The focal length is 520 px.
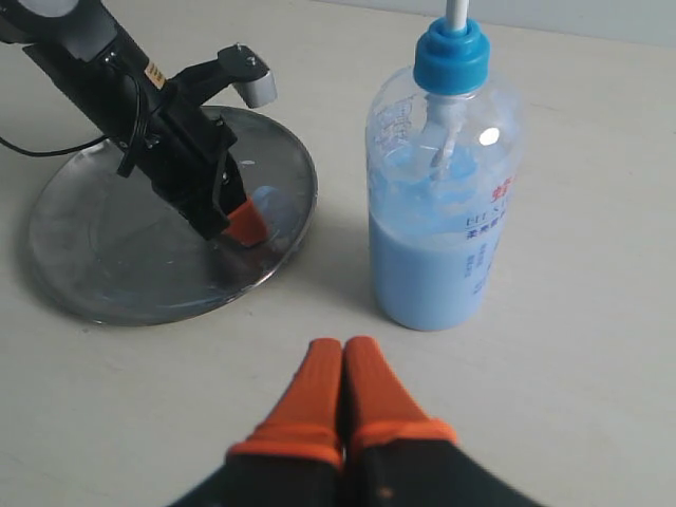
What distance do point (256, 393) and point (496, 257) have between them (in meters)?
0.22

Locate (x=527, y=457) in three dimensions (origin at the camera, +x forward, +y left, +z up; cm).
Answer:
(33.3, -12.1, -14.3)

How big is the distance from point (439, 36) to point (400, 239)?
0.12 meters

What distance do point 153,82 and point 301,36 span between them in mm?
344

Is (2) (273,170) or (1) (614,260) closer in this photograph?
(1) (614,260)

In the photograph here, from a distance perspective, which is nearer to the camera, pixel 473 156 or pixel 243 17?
pixel 473 156

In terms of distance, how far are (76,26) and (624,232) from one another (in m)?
0.42

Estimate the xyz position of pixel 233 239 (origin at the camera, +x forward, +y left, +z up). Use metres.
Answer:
(0.439, 0.086, -0.006)

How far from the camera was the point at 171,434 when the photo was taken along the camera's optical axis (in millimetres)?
358

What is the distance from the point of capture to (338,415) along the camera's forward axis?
95mm

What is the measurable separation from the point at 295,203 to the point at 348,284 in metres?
0.10

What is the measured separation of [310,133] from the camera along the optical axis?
0.54 meters

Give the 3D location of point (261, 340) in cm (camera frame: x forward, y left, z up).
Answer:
(39.6, 5.7, -8.3)

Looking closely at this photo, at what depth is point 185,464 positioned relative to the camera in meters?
0.35

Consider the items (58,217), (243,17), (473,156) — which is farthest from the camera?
(243,17)

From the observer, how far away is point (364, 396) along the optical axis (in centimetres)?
9.0

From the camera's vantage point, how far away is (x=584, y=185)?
465 millimetres

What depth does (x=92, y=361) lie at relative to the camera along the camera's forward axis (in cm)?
39.5

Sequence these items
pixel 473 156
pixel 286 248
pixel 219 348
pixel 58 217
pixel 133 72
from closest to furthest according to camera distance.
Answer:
1. pixel 473 156
2. pixel 133 72
3. pixel 219 348
4. pixel 286 248
5. pixel 58 217

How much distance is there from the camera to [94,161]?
517mm

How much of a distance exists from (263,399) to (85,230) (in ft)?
0.77

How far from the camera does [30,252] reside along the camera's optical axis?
450mm

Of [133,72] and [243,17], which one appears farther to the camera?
[243,17]
